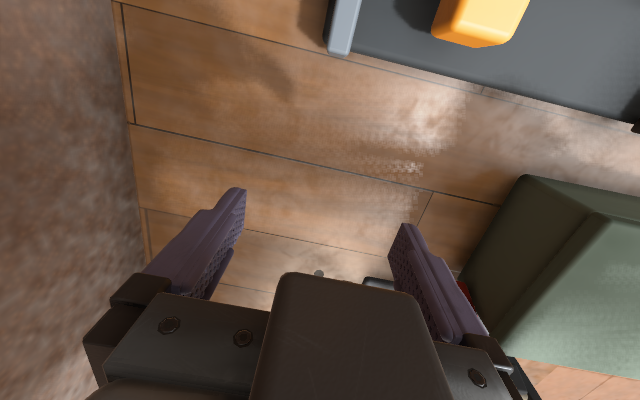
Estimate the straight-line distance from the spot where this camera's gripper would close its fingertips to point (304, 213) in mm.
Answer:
253

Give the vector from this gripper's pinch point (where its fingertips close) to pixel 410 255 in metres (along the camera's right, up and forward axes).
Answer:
(0.045, -0.013, -0.030)

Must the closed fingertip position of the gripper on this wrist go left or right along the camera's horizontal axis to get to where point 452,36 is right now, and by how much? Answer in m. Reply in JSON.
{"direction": "right", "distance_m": 0.117}

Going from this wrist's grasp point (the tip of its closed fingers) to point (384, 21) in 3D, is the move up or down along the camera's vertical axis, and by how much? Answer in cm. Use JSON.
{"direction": "up", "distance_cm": 20.4}

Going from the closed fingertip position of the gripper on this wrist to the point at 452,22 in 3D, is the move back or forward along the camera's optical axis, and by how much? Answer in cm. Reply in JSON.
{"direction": "forward", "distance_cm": 4.4}

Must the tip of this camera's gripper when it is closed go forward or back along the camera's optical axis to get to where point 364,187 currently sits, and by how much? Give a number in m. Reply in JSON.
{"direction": "forward", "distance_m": 0.227}

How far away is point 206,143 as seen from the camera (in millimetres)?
362

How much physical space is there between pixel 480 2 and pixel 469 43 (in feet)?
0.142

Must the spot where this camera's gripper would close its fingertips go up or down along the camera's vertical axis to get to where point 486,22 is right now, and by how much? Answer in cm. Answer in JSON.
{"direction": "up", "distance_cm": 15.6}

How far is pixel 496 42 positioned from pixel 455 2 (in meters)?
0.048

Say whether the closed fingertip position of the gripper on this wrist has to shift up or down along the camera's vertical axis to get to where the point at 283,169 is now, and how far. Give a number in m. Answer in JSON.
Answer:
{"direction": "up", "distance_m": 0.061}

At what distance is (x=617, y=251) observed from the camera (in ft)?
0.840

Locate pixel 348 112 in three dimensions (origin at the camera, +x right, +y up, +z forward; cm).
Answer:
(3.8, 11.7, 33.5)

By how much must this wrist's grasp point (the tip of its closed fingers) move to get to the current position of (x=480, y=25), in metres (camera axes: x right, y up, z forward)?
(0.127, 0.154, 0.042)

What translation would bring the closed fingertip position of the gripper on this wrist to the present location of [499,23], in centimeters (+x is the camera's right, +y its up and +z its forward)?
(14.1, 15.5, 4.1)

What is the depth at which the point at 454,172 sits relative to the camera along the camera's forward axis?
368 mm

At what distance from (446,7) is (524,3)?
0.055 metres

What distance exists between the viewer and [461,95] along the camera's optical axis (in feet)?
1.051

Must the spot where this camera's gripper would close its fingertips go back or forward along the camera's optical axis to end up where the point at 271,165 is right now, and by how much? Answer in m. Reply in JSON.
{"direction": "forward", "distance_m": 0.216}

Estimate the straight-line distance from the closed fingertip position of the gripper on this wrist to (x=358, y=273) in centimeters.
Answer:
33.7
